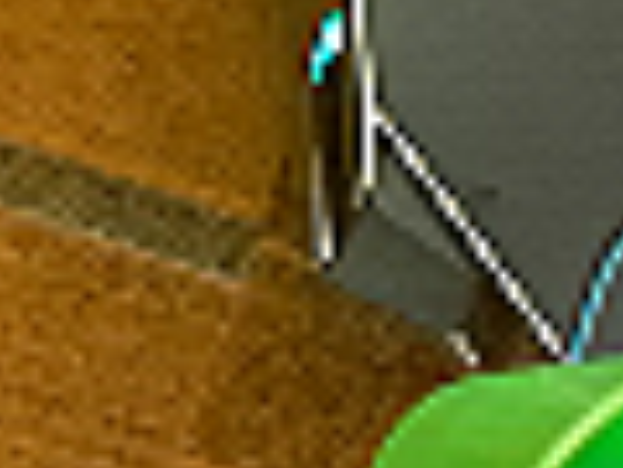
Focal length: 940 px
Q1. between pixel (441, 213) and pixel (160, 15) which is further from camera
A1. pixel (160, 15)

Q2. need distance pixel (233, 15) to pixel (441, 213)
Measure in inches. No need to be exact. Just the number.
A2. 14

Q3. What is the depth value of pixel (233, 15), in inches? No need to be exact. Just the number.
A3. 27

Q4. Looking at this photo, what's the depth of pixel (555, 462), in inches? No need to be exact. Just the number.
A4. 5

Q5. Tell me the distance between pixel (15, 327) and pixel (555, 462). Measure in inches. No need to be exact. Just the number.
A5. 25

